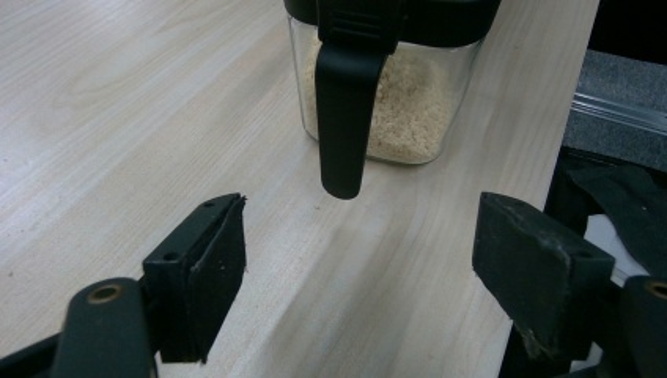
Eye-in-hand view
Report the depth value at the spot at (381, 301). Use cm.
13.2 centimetres.

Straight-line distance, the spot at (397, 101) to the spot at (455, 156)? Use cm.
5.5 centimetres.

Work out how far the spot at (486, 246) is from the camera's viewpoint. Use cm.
8.8 centimetres.

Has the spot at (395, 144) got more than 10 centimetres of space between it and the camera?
Yes.

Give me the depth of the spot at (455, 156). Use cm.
17.0 centimetres.

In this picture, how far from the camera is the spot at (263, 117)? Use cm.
18.8 centimetres.

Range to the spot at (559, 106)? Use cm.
18.7 centimetres.

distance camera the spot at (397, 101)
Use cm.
13.3 centimetres.

